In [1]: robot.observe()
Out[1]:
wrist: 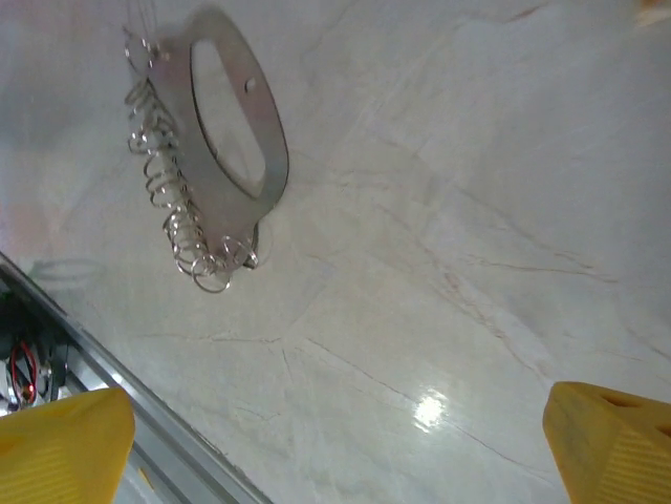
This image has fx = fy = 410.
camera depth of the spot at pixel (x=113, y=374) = 30.8 centimetres.
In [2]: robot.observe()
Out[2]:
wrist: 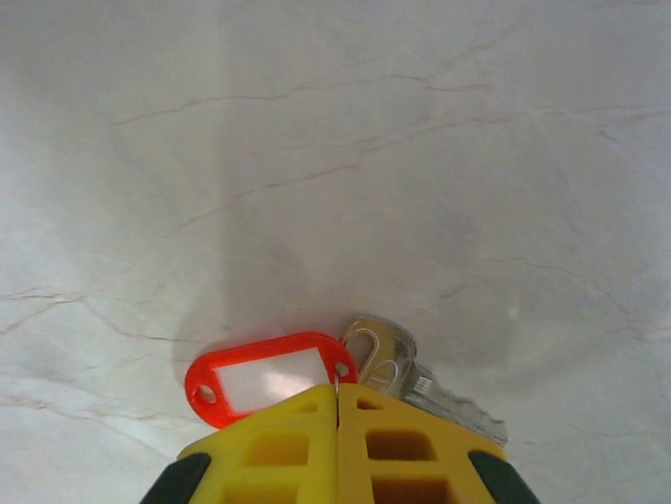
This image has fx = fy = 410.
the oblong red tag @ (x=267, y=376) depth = 11.0 centimetres.
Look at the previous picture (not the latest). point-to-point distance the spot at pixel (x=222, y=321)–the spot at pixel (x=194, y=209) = 6.7 centimetres.
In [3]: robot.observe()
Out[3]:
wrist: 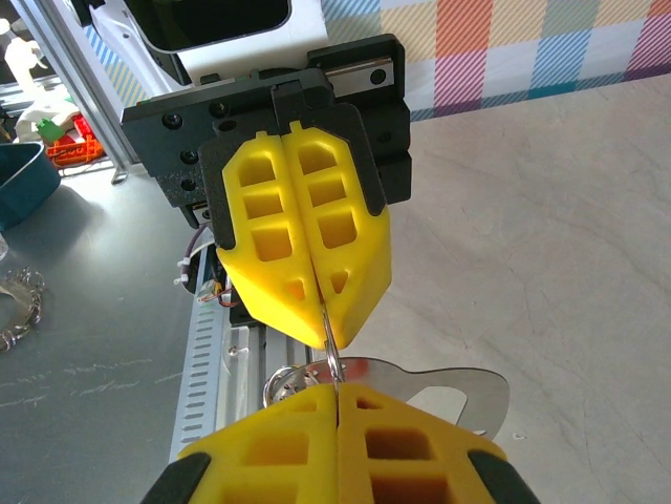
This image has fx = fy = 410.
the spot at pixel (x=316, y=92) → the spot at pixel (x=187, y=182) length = 6.0 centimetres.
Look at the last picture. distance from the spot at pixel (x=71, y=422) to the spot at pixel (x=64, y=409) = 2.0 centimetres.
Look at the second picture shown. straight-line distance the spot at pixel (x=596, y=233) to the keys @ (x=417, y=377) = 5.5 centimetres.
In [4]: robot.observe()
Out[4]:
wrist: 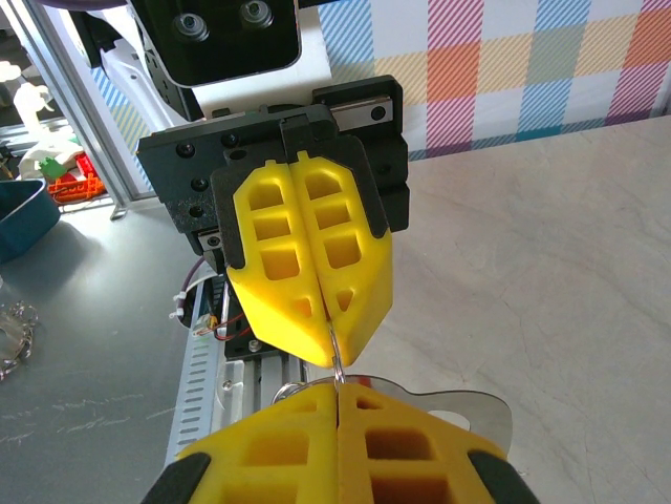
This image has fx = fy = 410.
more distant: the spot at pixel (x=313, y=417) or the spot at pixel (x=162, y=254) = The spot at pixel (x=162, y=254).
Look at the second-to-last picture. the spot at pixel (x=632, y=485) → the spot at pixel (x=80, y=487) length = 44.7 centimetres.
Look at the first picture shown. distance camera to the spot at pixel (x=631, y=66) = 11.7 centimetres.
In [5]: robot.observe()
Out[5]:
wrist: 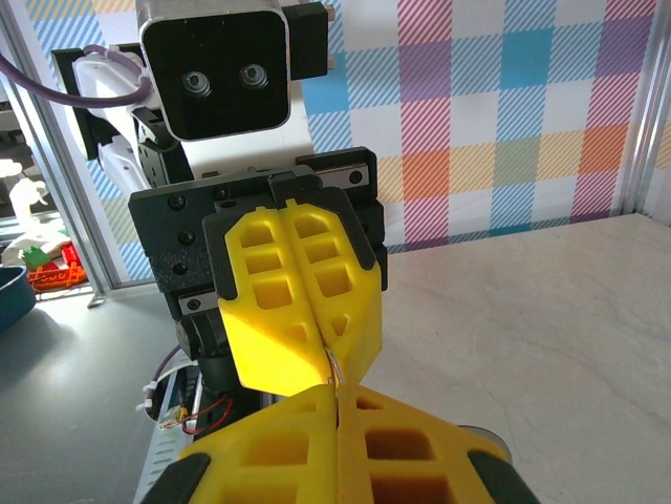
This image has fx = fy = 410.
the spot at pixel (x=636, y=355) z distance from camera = 46.4 centimetres.
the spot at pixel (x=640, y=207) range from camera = 81.2 centimetres.
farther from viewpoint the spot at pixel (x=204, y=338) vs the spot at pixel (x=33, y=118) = The spot at pixel (x=33, y=118).
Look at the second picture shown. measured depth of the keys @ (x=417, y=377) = 10.5 centimetres.
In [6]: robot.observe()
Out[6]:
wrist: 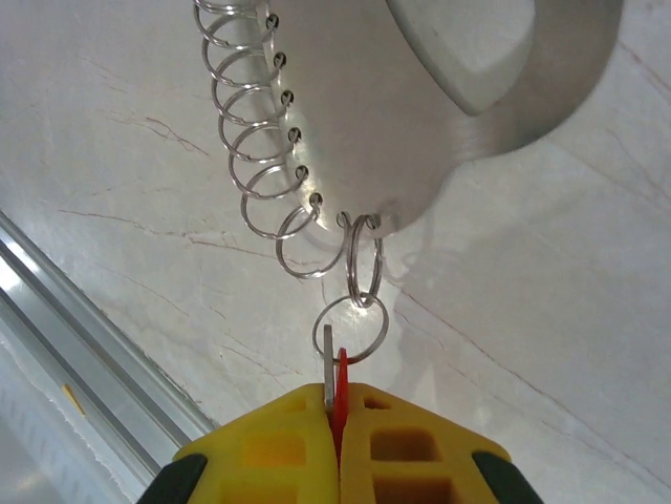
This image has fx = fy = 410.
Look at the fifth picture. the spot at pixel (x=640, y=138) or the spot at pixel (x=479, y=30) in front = The spot at pixel (x=479, y=30).
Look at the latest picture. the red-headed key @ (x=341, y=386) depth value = 8.3 centimetres.
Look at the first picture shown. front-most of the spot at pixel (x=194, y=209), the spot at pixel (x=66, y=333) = The spot at pixel (x=194, y=209).
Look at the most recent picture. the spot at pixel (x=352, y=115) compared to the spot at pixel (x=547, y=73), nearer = The spot at pixel (x=547, y=73).
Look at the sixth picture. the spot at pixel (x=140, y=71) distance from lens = 14.2 centimetres.
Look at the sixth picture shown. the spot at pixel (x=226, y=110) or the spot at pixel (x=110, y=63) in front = The spot at pixel (x=226, y=110).
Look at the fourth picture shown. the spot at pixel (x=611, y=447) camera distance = 33.2 centimetres.
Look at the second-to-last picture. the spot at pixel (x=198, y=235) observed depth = 16.1 centimetres.
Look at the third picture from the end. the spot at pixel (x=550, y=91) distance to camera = 72.6 centimetres.
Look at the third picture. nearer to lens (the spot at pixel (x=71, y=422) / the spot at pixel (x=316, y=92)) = The spot at pixel (x=316, y=92).
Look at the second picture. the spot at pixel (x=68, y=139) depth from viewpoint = 9.9 centimetres.
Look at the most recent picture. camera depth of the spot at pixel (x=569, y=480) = 9.8 centimetres.
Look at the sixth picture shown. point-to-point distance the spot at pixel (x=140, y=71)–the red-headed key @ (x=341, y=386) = 12.8 centimetres.
